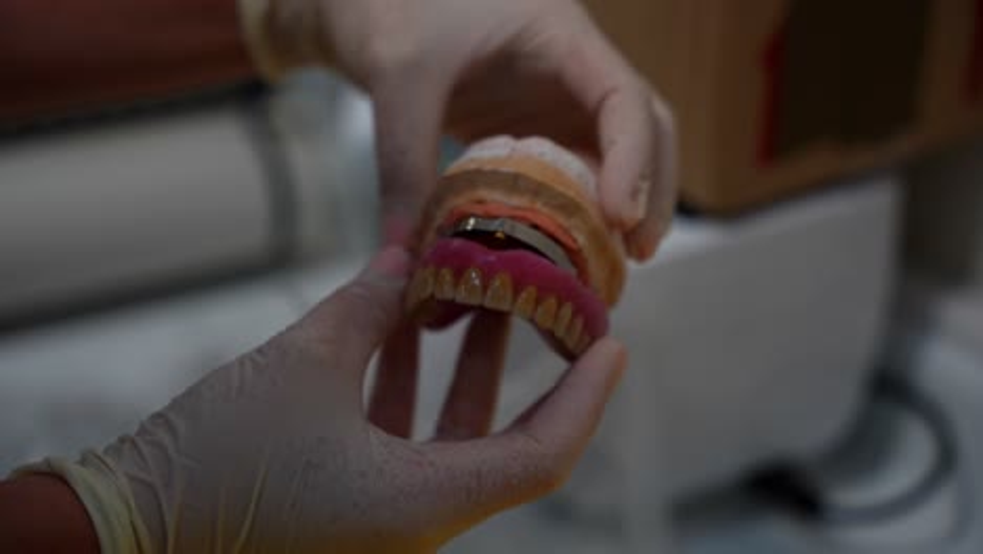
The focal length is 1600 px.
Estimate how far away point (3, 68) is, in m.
0.677
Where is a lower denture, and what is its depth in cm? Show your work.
Location: (509, 288)
Edge pixels: (421, 263), (605, 315)
Span in pixels = sqrt((605 - 421)^2 + (315 - 263)^2) = 191 px
Actual span ≈ 5.8 cm
Depth = focal length * actual span / span in pixels = 1600 * 5.8 / 191 = 48.6 cm
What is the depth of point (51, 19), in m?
0.691
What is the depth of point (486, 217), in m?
0.496
